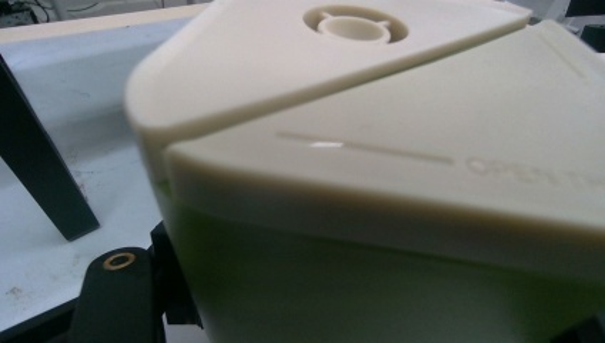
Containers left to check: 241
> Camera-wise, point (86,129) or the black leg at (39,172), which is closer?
black leg at (39,172)
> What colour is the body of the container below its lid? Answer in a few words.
Green
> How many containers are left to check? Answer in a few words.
241 containers
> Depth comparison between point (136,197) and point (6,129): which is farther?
point (136,197)
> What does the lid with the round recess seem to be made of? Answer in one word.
Plastic
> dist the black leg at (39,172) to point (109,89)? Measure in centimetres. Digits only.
14.6
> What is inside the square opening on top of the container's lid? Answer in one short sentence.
The recess on the lid is round, not square, and it has a raised ring inside it.
